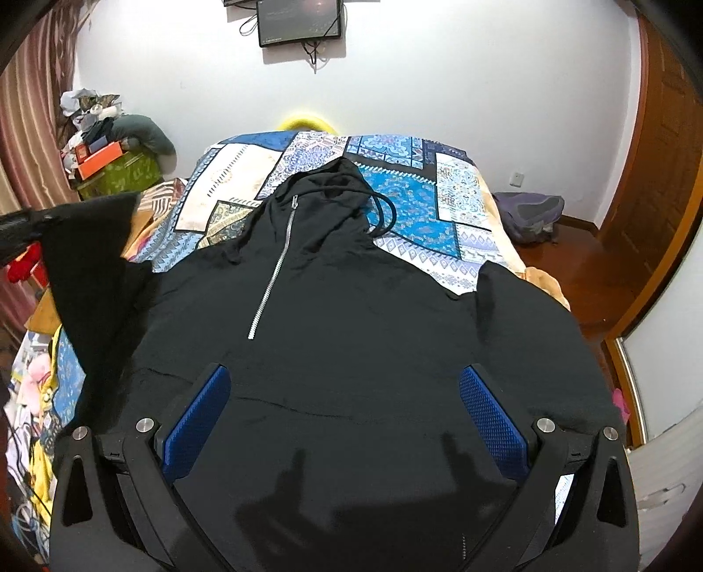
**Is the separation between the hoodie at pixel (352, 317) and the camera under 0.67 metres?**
yes

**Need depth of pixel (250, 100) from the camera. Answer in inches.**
42.9 inches

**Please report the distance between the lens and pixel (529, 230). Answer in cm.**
112.8 centimetres

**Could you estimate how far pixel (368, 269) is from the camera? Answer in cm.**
33.4 centimetres

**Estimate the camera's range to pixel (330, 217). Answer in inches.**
14.6 inches

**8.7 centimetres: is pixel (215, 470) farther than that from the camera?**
yes

